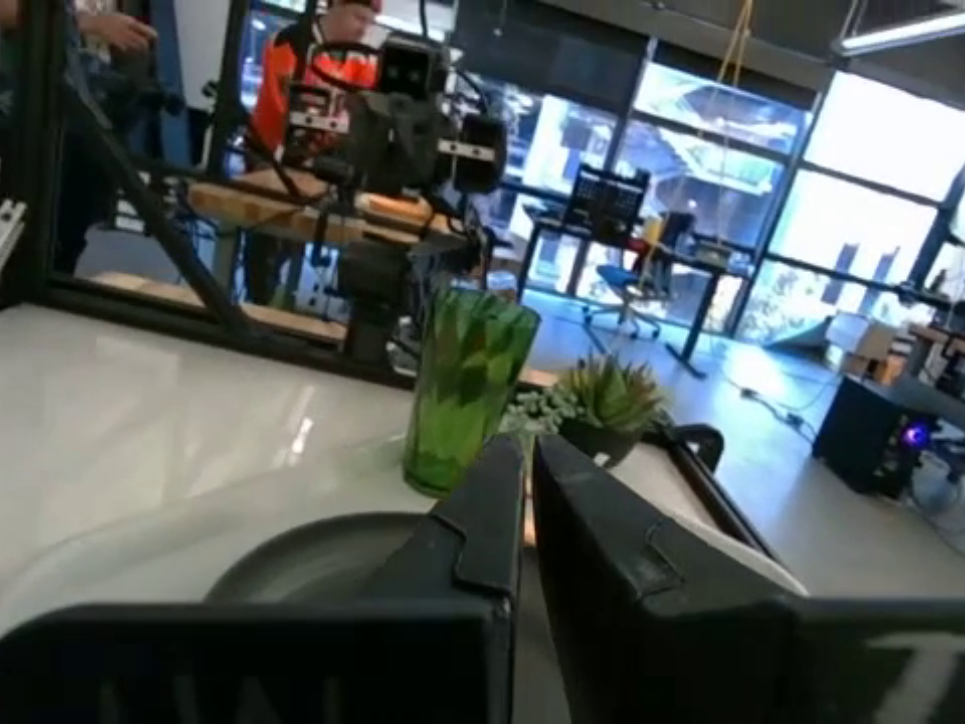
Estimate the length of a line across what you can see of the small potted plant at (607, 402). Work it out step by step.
True size ≈ 9.5 cm
Edges: (565, 372), (644, 430)
Size in pixels = √((644 - 565)² + (430 - 372)²) = 98 px
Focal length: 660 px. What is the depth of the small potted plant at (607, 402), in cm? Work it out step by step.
Distance = focal length × true size / size in pixels = 660 × 9.5 / 98 = 64.0 cm
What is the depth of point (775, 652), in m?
0.037
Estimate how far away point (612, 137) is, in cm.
462.4
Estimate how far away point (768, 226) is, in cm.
482.7
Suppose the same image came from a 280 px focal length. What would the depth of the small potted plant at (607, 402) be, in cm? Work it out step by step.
Distance = focal length × true size / size in pixels = 280 × 9.5 / 98 = 27.1 cm
